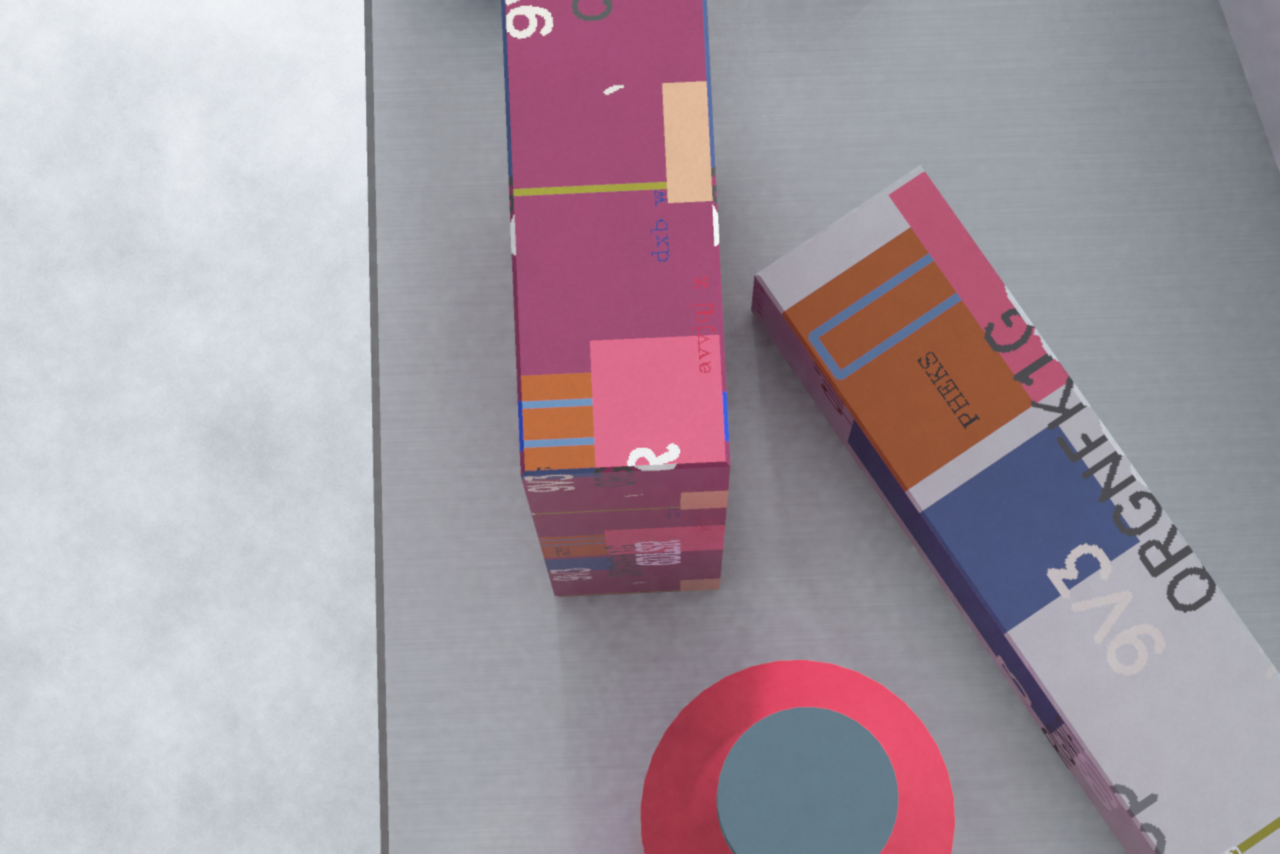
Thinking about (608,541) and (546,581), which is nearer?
(608,541)

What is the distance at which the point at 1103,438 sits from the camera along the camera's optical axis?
76.3cm

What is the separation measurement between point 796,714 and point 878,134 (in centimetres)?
23.0

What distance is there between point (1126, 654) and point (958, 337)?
74 millimetres

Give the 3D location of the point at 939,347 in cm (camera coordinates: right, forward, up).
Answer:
(6.2, 76.6, 1.6)

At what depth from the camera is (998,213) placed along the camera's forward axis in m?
0.81

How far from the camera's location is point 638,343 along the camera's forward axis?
629 millimetres

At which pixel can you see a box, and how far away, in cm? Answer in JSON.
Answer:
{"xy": [617, 292], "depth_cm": 63.0}

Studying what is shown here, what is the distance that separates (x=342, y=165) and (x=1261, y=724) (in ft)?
2.90

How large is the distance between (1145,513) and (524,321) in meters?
0.18

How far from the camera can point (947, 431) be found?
76.3cm

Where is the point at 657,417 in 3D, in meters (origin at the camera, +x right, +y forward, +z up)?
(0.003, 0.626, 0.002)

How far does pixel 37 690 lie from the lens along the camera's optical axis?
5.078 ft

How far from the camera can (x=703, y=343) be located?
62.8 centimetres

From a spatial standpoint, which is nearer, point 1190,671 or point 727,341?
point 1190,671

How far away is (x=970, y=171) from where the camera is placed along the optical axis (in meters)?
0.81

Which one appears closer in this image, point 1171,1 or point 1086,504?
point 1086,504

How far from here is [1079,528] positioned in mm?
760
